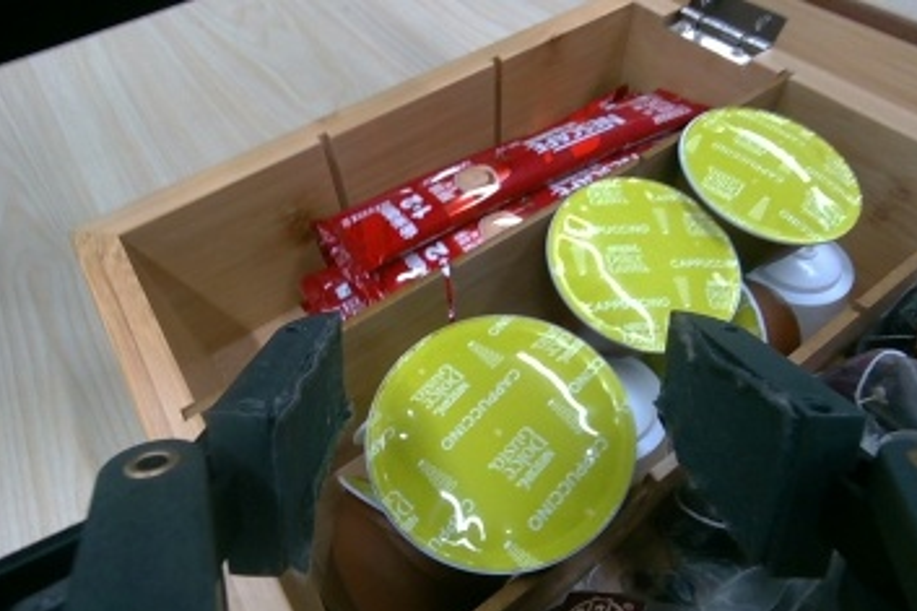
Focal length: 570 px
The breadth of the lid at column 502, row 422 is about 5.1 cm.
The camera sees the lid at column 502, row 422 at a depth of 11.1 cm.
